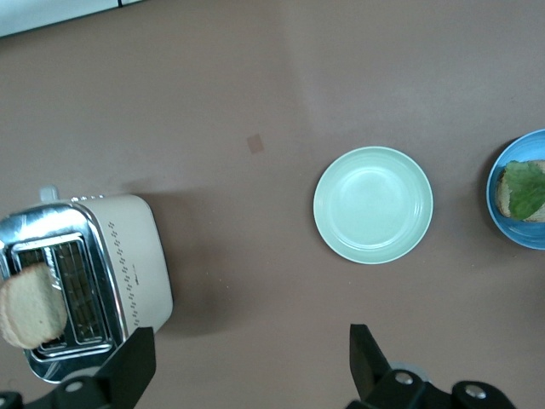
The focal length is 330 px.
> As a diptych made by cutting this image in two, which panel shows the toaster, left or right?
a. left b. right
a.
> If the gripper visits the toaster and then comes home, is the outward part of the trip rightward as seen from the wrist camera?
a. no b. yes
a.
